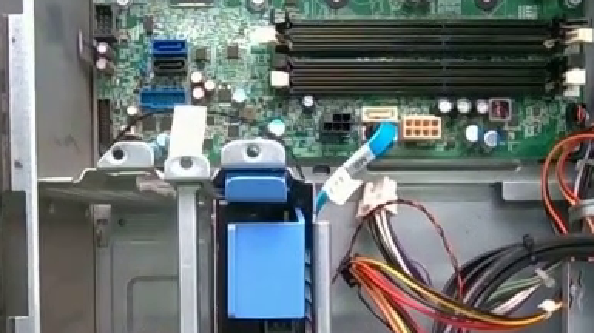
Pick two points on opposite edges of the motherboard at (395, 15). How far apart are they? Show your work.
Real size ≈ 24.2 cm
Edges: (94, 15), (583, 15)
Size in pixels = 583 − 94 = 489 px
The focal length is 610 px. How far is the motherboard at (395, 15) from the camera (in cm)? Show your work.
Depth = focal length × real size ÷ size in pixels = 610 × 24.2 ÷ 489 = 30.2 cm
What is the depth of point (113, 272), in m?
0.32
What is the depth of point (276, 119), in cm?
30.2
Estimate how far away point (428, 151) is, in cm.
30.6
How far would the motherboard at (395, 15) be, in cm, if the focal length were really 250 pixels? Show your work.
Depth = focal length × real size ÷ size in pixels = 250 × 24.2 ÷ 489 = 12.4 cm
